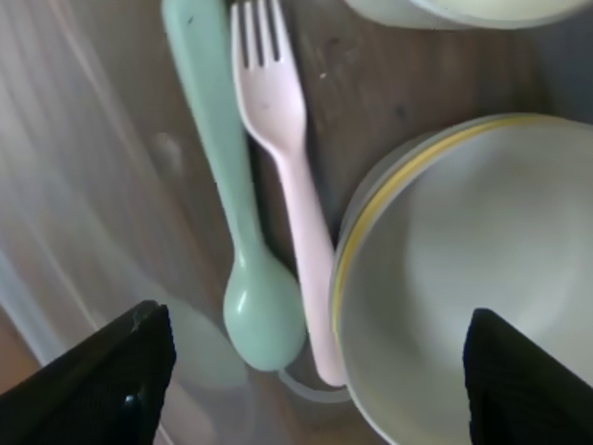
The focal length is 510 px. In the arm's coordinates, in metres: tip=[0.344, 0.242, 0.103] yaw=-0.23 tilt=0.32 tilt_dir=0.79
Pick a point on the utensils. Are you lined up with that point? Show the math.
Utensils: at (312, 269)
Going straight down, the gripper lands at: (265, 202)
Gap right in the picture: about 0.017 m
Gap up in the picture: about -0.025 m
Picture right, in the arm's axes = (cos(yaw), sin(yaw)) = (cos(-0.23), sin(-0.23)) = (0.974, -0.228)
Picture up, in the arm's axes = (-sin(yaw), cos(yaw)) = (0.228, 0.974)
Move = gap right * picture right + gap up * picture up = 0.017 * (0.974, -0.228) + (-0.025) * (0.228, 0.974) = (0.011, -0.028) m
New position = tip + move = (0.344, 0.242) + (0.011, -0.028) = (0.355, 0.214) m
Length of the move = sqrt(0.011^2 + (-0.028)^2) = 0.030 m
Lined up (within 0.02 m)? 0.030 >= 0.02, so no
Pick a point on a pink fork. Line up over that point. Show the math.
Pink fork: at (284, 180)
Going straight down, the gripper lands at: (265, 202)
Gap right in the picture: about 0.007 m
Gap up in the picture: about 0.011 m
Picture right, in the arm's axes = (cos(yaw), sin(yaw)) = (cos(-0.23), sin(-0.23)) = (0.974, -0.228)
Picture up, in the arm's axes = (-sin(yaw), cos(yaw)) = (0.228, 0.974)
Move = gap right * picture right + gap up * picture up = 0.007 * (0.974, -0.228) + 0.011 * (0.228, 0.974) = (0.009, 0.009) m
New position = tip + move = (0.344, 0.242) + (0.009, 0.009) = (0.353, 0.251) m
Length of the move = sqrt(0.009^2 + 0.009^2) = 0.013 m
Already lined up (within 0.02 m)? 0.013 < 0.02, so yes
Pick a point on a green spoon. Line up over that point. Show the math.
Green spoon: at (233, 195)
Going straight down, the gripper lands at: (265, 202)
Gap right in the picture: about -0.013 m
Gap up in the picture: about 0.004 m
Picture right, in the arm's axes = (cos(yaw), sin(yaw)) = (cos(-0.23), sin(-0.23)) = (0.974, -0.228)
Picture up, in the arm's axes = (-sin(yaw), cos(yaw)) = (0.228, 0.974)
Move = gap right * picture right + gap up * picture up = -0.013 * (0.974, -0.228) + 0.004 * (0.228, 0.974) = (-0.012, 0.007) m
New position = tip + move = (0.344, 0.242) + (-0.012, 0.007) = (0.332, 0.249) m
Length of the move = sqrt((-0.012)^2 + 0.007^2) = 0.014 m
Already lined up (within 0.02 m)? 0.014 < 0.02, so yes
